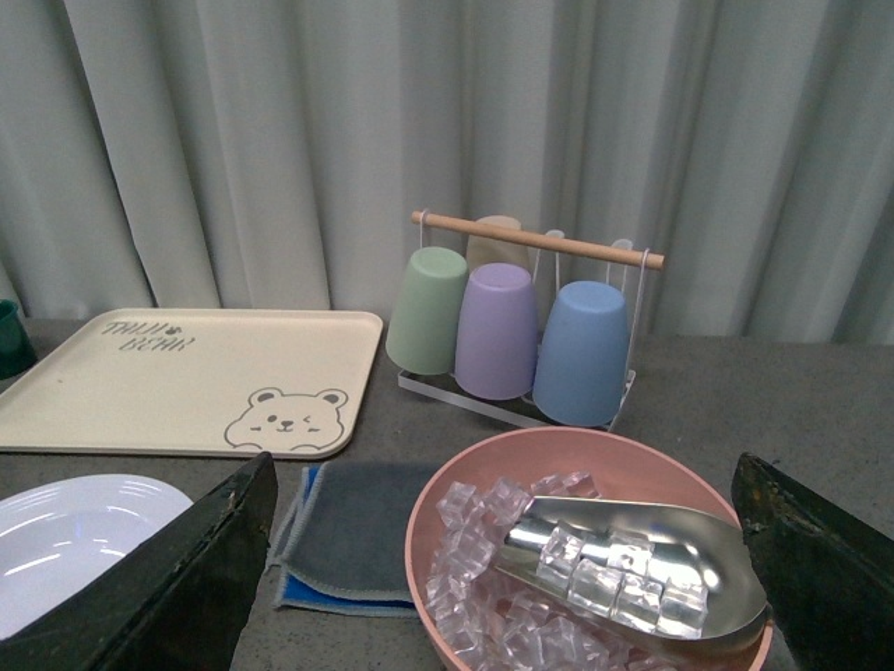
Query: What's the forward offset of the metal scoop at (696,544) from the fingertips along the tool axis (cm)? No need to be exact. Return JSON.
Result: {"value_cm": 14}
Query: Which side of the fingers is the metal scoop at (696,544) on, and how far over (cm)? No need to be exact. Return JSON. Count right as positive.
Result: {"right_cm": 13}
